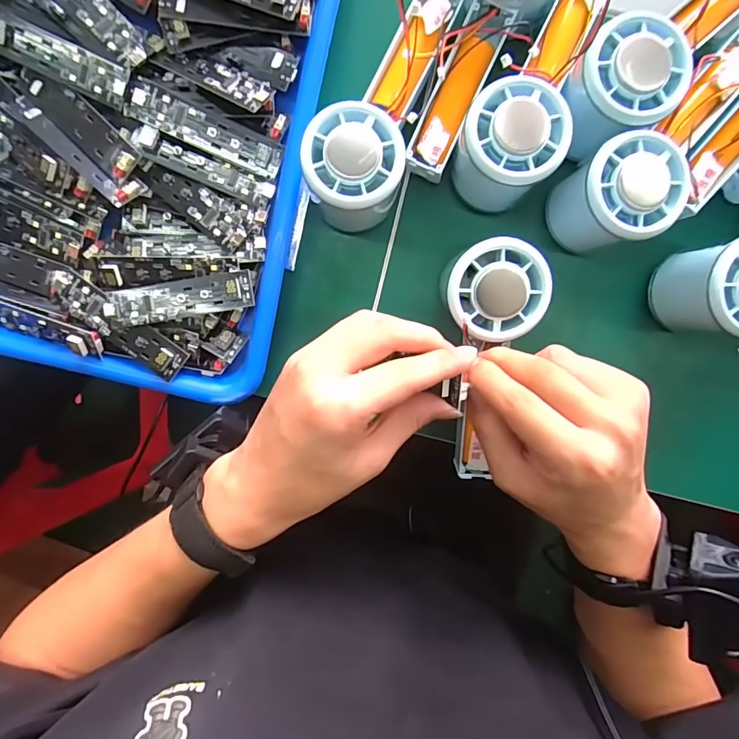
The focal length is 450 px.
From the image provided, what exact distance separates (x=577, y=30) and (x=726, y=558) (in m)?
0.307

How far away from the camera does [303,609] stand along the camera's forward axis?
10.23 inches

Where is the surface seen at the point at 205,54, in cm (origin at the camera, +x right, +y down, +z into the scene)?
(-10.4, -20.0, 28.4)

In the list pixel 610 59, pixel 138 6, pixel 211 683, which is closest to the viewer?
pixel 211 683

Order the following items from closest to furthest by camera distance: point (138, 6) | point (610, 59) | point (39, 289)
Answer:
point (610, 59)
point (138, 6)
point (39, 289)

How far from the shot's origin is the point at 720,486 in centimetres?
45.2

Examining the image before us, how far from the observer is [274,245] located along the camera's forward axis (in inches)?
11.25

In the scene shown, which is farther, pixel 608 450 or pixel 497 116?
pixel 497 116

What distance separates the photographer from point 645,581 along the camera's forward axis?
254mm

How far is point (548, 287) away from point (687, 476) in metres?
0.383

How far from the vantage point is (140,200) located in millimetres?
293

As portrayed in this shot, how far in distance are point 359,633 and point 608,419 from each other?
17.9 cm

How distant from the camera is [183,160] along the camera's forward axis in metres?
0.288

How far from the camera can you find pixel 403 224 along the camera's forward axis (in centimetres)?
30.9

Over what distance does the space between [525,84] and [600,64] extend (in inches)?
1.56

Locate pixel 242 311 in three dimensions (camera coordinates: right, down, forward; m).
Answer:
(-0.087, -0.040, 0.307)

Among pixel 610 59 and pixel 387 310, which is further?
pixel 387 310

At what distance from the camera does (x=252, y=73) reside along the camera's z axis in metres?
0.283

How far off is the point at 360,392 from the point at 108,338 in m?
0.188

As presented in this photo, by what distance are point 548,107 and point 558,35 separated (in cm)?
6.1

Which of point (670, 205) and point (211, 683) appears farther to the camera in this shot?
point (670, 205)

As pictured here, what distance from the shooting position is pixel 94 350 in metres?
0.294

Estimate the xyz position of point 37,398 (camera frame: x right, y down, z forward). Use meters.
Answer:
(-0.387, 0.034, 0.521)
